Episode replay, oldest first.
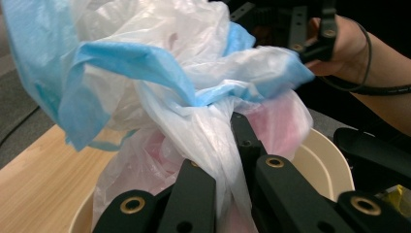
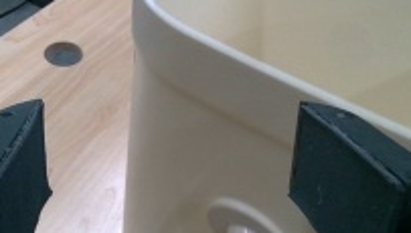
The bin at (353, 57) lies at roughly 29 cm from the camera.
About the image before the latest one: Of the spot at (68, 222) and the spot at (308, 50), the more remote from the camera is the spot at (68, 222).
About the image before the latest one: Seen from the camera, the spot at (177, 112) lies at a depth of 8 cm.
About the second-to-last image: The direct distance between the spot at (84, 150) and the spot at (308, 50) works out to 47 cm.
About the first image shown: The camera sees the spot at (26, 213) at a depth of 35 cm.
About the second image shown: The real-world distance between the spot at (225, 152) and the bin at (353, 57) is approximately 17 cm.
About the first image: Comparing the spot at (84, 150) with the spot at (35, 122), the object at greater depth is the spot at (35, 122).
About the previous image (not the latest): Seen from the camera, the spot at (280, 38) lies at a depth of 18 cm.
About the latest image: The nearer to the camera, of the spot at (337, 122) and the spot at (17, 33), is the spot at (337, 122).
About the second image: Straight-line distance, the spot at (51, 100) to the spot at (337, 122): 44 cm.
